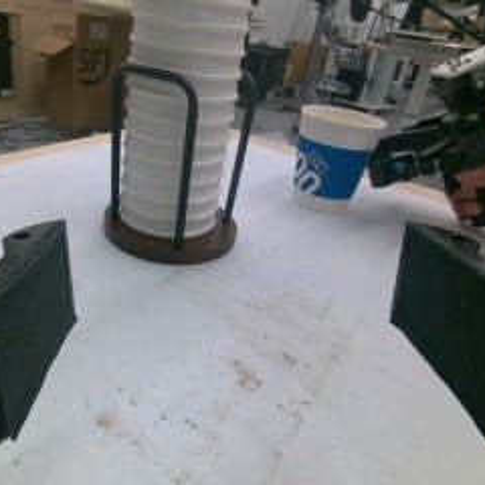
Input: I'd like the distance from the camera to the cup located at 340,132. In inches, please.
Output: 15.4
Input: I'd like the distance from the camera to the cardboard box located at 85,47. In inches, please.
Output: 93.5
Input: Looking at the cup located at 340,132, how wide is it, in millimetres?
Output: 62
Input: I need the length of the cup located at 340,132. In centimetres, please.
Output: 10.8
